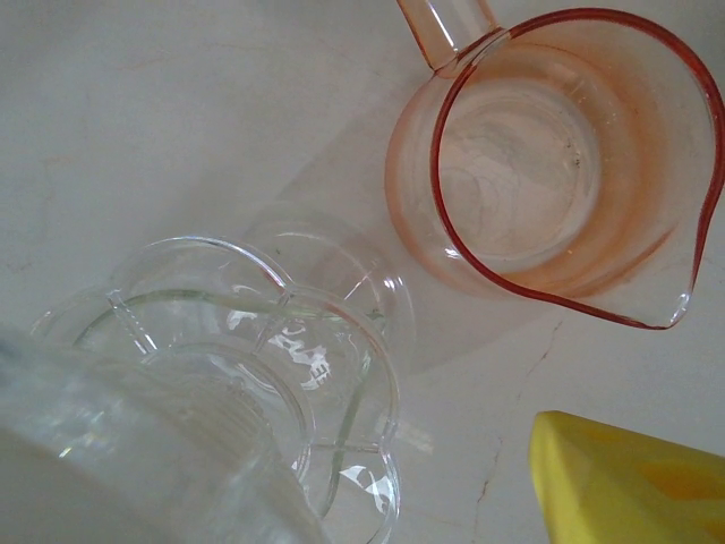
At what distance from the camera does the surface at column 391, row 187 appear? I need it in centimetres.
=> 20
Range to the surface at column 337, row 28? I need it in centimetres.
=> 19
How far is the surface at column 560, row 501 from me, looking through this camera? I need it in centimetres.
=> 8
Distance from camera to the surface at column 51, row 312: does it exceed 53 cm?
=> No.
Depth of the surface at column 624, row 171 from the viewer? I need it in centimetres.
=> 19
